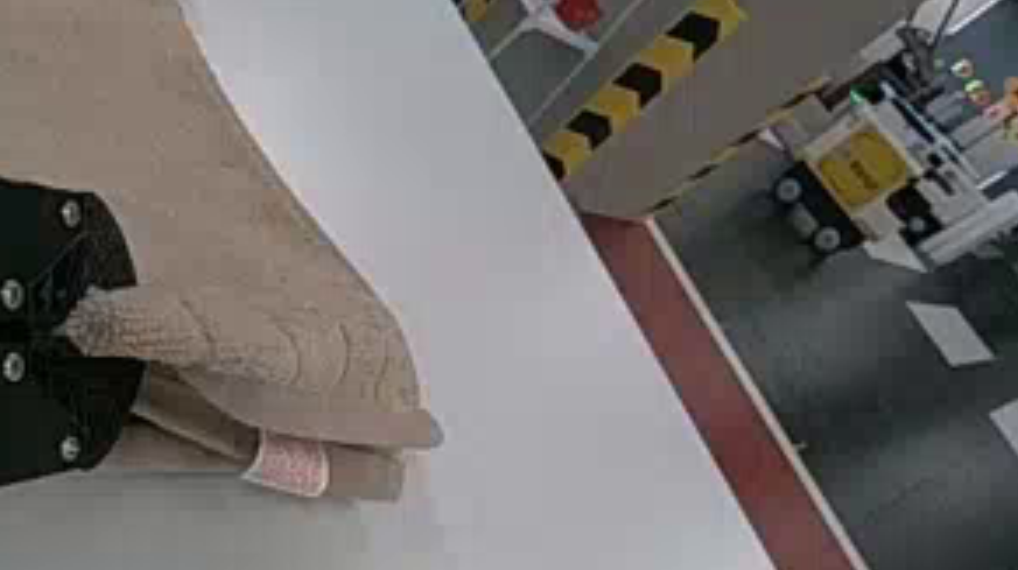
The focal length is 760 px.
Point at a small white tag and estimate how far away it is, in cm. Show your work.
Pixel: (292, 470)
Opposite edges: (283, 493), (294, 438)
Span in the image = sqrt((294 - 283)^2 + (493 - 438)^2) = 56 px
Physical span: about 1.8 cm
Distance = focal length * physical span / span in the image = 760 * 1.8 / 56 = 24.4 cm
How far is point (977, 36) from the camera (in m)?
9.969
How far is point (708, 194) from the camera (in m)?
4.020
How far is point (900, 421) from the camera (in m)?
3.978
